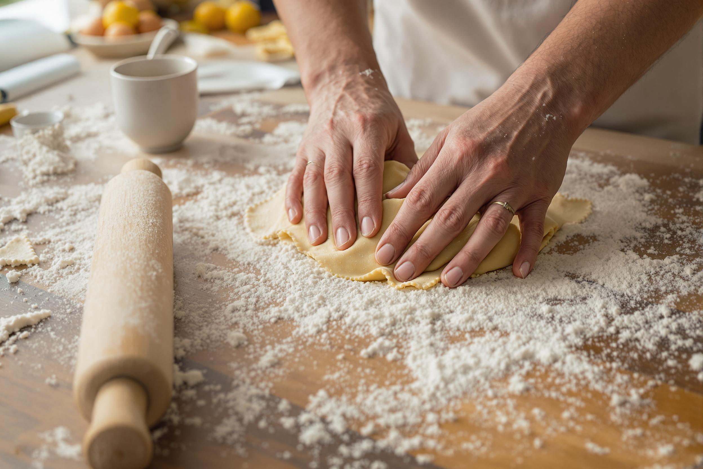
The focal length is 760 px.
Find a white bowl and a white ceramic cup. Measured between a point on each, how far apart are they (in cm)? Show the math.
White bowl: pixel (120, 43), depth ≈ 115.9 cm
White ceramic cup: pixel (155, 100), depth ≈ 80.1 cm
Offset across the image ≈ 21.0 cm
Depth offset = 115.9 - 80.1 = 35.8 cm
Distance = sqrt(offset across the image^2 + depth offset^2) = sqrt(21.0^2 + 35.8^2) = 41.5 cm
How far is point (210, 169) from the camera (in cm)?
81.3
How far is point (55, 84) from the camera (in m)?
1.06
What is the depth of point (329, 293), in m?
0.60
